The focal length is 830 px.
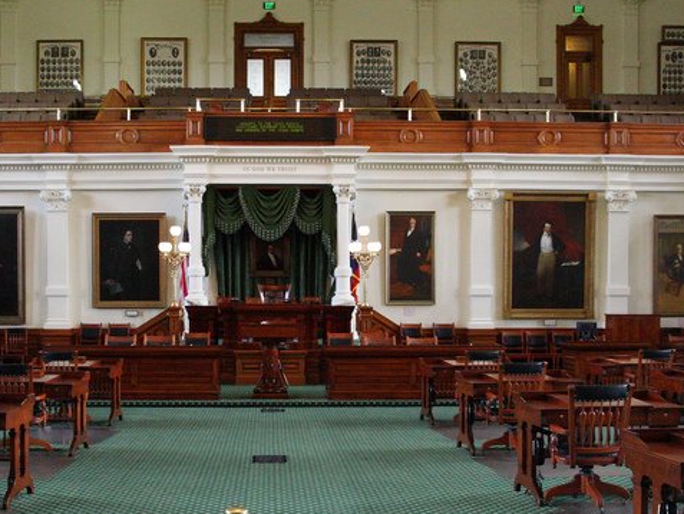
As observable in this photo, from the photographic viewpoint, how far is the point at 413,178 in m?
18.4

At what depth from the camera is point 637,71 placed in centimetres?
2385

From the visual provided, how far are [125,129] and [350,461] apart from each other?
11.3 m

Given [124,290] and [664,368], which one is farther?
[124,290]

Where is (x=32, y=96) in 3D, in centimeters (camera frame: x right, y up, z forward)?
(-759, 392, 1998)

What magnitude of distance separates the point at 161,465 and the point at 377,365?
220 inches

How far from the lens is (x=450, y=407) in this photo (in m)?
12.9

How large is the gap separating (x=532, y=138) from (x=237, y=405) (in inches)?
372

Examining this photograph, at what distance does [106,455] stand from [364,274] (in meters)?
8.54

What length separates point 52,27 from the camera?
73.7 ft

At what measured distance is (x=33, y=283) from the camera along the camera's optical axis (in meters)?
17.8

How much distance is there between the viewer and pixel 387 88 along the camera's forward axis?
2313 centimetres

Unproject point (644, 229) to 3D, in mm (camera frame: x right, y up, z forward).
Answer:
(6639, 597, 18936)

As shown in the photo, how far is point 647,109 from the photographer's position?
2132 cm

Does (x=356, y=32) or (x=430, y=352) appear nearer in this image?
(x=430, y=352)

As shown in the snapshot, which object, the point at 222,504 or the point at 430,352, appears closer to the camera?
the point at 222,504

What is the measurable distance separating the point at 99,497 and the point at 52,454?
2.12 metres

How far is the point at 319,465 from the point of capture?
8.45 meters

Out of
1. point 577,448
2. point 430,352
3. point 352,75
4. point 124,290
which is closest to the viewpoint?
point 577,448

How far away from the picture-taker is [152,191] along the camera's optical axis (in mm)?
17930

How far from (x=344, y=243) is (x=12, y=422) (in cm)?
1096

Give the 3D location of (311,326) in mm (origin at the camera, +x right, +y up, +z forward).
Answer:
(-599, -1368, 16222)

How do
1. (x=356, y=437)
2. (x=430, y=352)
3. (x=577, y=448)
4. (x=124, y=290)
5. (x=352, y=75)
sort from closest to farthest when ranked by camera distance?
1. (x=577, y=448)
2. (x=356, y=437)
3. (x=430, y=352)
4. (x=124, y=290)
5. (x=352, y=75)
